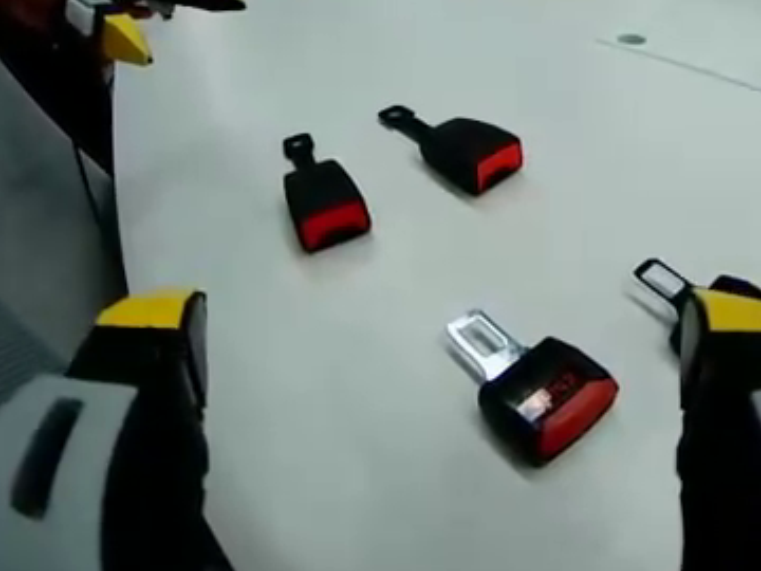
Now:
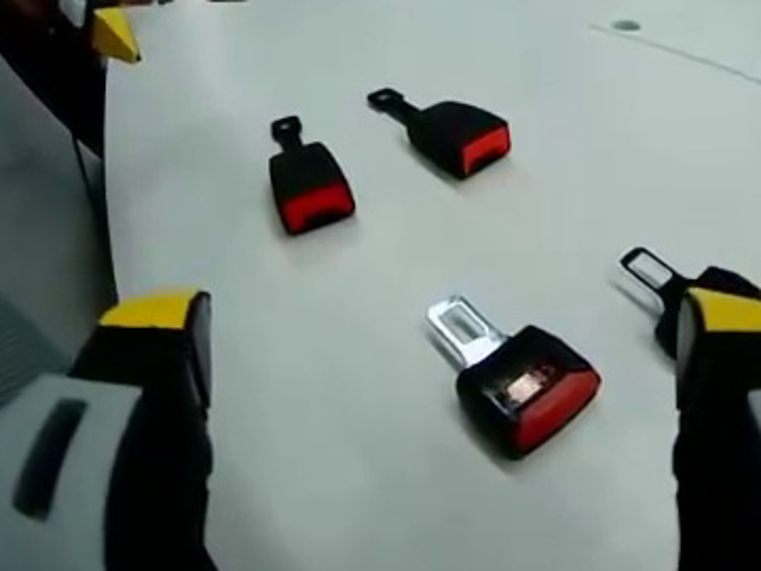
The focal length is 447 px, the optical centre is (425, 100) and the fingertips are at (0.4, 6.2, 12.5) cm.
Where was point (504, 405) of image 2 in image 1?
[527, 415]
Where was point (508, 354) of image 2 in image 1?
[528, 365]
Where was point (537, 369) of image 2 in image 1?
[558, 379]
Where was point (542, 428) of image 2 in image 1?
[563, 436]
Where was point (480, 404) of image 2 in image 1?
[503, 415]
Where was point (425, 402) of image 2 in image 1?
[445, 413]
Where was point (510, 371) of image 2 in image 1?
[531, 381]
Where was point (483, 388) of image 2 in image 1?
[505, 398]
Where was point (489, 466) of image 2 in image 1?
[511, 473]
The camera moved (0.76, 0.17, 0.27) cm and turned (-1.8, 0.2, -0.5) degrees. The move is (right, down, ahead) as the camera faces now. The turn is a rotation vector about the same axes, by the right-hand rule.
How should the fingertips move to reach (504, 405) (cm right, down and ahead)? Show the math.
In image 1: (527, 415)
Lens distortion: too large to triangulate
Depth by eye ≈ 14.3 cm
Right of the camera ≈ 3.1 cm
Down from the camera ≈ 11.9 cm
Offset = (right, down, depth) − fingertips = (3.1, 11.9, 14.3) − (0.4, 6.2, 12.5) = (2.7, 5.7, 1.8) cm
Is that point where the fingertips would close? no
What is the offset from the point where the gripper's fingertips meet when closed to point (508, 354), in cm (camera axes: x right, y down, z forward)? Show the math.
In image 1: (528, 365)
Lens distortion: too large to triangulate
Depth by eye ≈ 16.5 cm
Right of the camera ≈ 3.5 cm
Down from the camera ≈ 10.7 cm
Offset = (right, down, depth) − fingertips = (3.5, 10.7, 16.5) − (0.4, 6.2, 12.5) = (3.1, 4.5, 4.0) cm
Is that point where the fingertips would close? no
